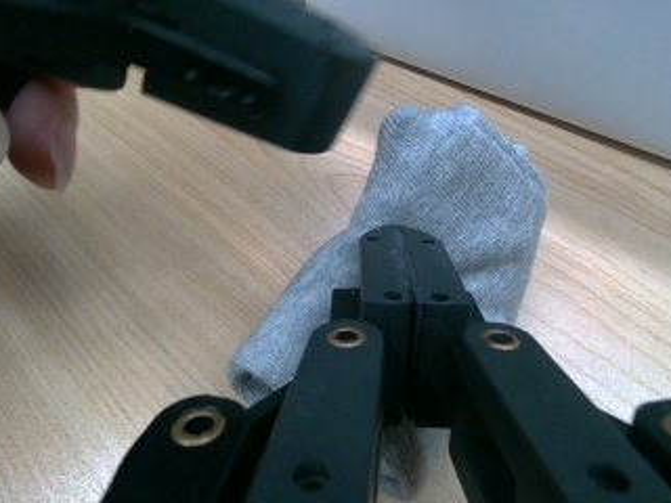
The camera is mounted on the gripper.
From where this photo was taken, how far away is the surface at (466, 38), in mm? -> 167
Which of the surface at (401, 74) and the surface at (347, 49) is the camera farther from? -> surface at (401, 74)
Say whether the surface at (254, 319) is located less than 300 mm from the camera that shot this. -> Yes
Farther one, the surface at (563, 334) or the surface at (661, 122)? -> surface at (661, 122)
Compute the depth of the surface at (552, 154) in camera coordinates. [mm] -> 159
Give the 3D distance separating the surface at (552, 154) and the surface at (466, 38). [mm] -> 53
Between the surface at (254, 319) and the surface at (563, 334), what's the distance, in mm? -> 85
